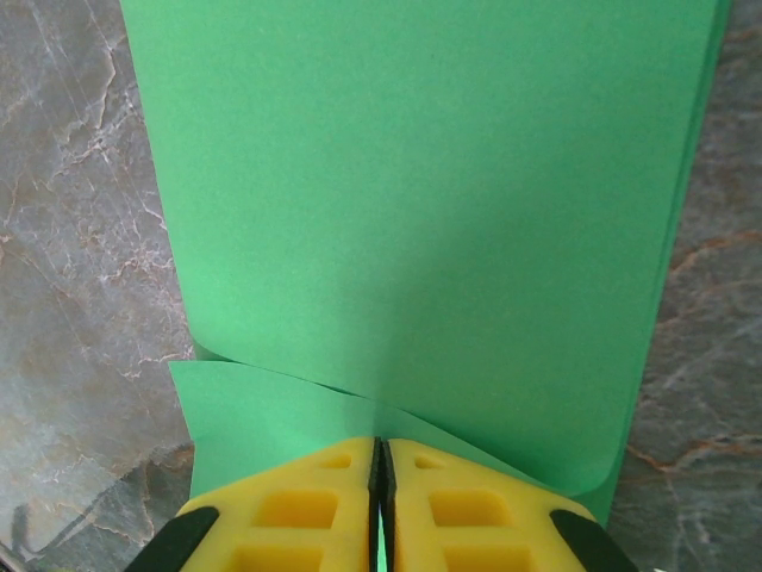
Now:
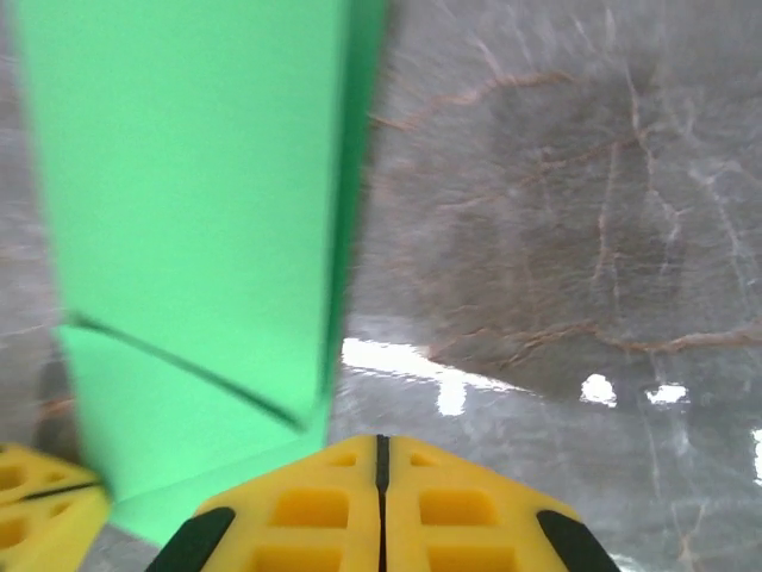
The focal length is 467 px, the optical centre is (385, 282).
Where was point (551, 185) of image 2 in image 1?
out of view
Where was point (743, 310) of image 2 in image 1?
out of view
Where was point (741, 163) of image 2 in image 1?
out of view
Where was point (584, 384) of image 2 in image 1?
out of view
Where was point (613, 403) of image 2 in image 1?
out of view
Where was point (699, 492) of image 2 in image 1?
out of view
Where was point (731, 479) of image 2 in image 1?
out of view
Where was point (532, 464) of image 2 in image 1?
out of view
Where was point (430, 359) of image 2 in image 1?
out of view
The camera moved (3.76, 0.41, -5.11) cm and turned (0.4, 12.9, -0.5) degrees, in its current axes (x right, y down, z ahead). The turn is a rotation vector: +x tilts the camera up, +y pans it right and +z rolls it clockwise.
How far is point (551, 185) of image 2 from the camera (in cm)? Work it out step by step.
In image 1: out of view, so can't triangulate
Estimated depth: about 9.1 cm
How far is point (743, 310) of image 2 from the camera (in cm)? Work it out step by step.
In image 1: out of view, so can't triangulate
Estimated depth: about 8.6 cm
